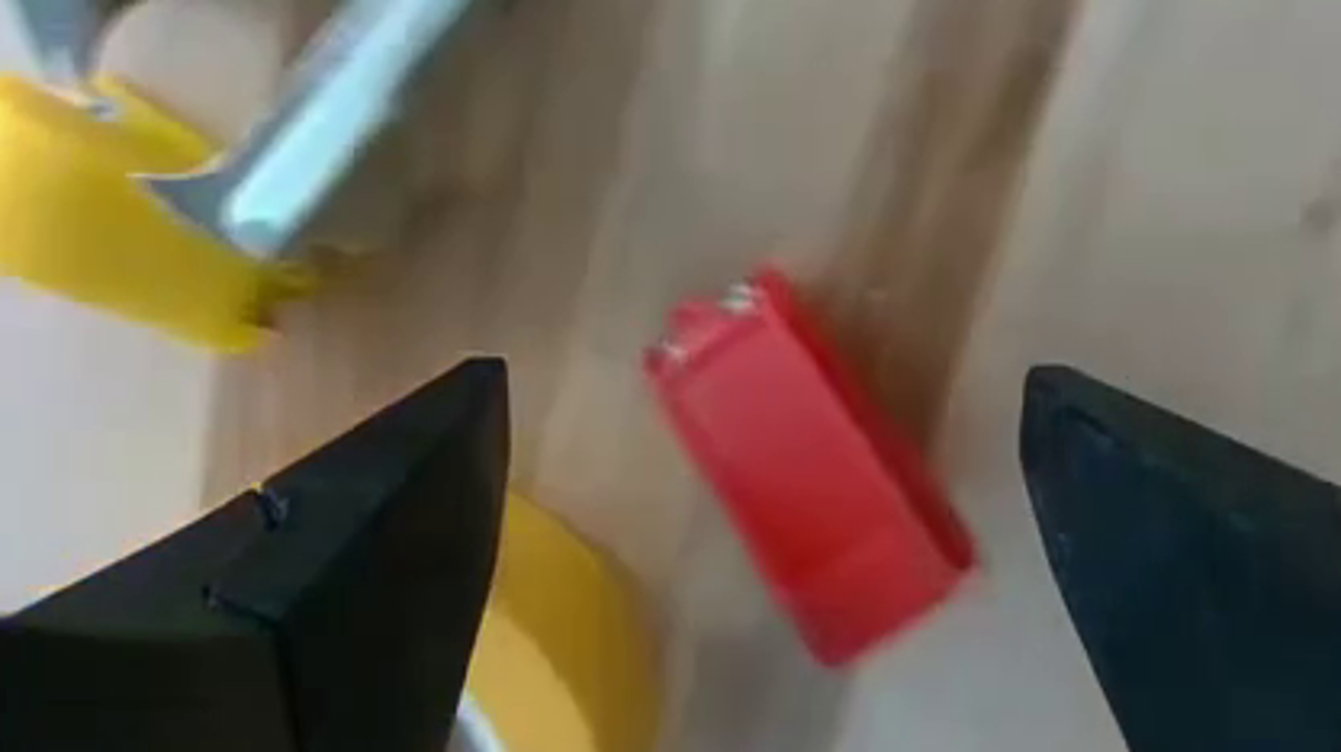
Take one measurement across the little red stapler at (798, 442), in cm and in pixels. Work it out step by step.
Physical span ≈ 3.6 cm
Endpoints: (711, 301), (910, 624)
Apparent span = √((910 − 711)² + (624 − 301)²) = 379 px
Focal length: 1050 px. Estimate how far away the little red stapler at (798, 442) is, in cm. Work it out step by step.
Depth = focal length × physical span / apparent span = 1050 × 3.6 / 379 = 10.0 cm
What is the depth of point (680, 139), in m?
0.118
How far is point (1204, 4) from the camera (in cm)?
10.7
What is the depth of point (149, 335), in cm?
13.4
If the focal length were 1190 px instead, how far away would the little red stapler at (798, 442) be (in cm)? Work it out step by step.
Depth = focal length × physical span / apparent span = 1190 × 3.6 / 379 = 11.3 cm
